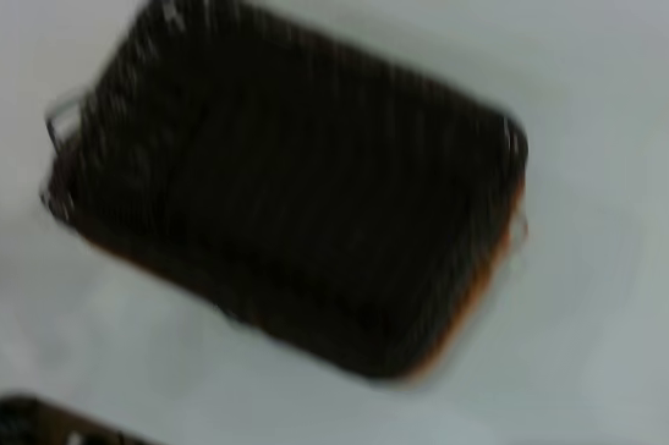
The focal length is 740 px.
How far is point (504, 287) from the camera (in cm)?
61.4
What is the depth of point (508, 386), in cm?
60.0
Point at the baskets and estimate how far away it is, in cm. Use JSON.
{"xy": [296, 208], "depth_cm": 62.7}
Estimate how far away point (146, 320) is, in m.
0.660
